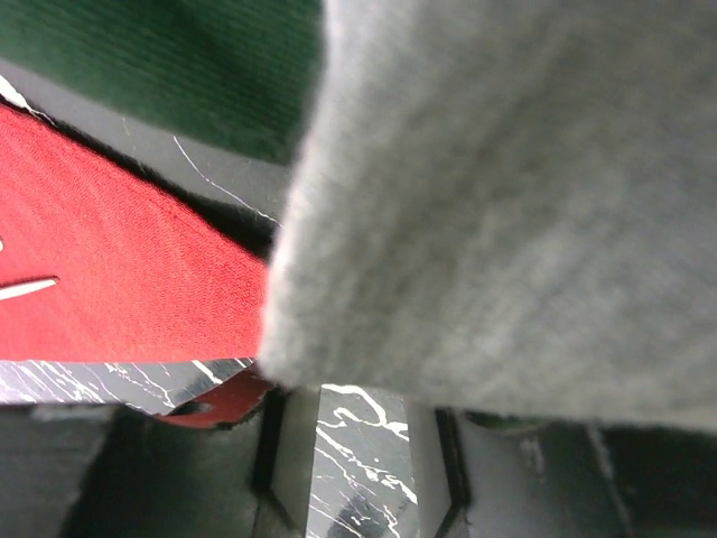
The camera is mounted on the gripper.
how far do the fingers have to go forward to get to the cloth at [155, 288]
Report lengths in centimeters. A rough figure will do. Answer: 4 centimeters
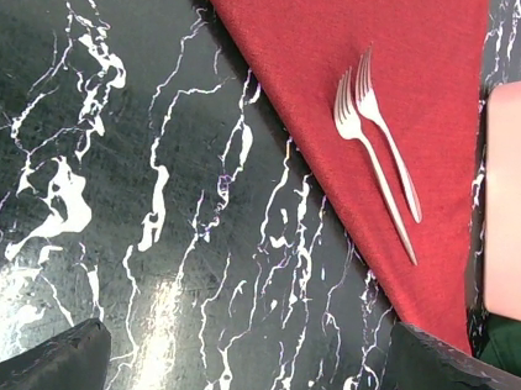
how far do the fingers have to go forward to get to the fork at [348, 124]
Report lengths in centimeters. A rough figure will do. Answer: 26 centimeters
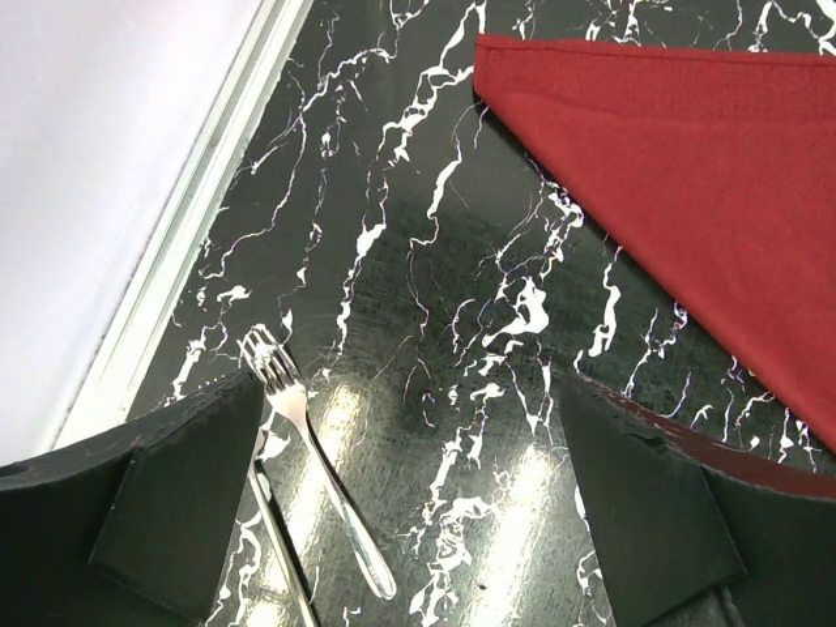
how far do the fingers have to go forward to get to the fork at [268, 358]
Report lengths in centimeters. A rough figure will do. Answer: 12 centimeters
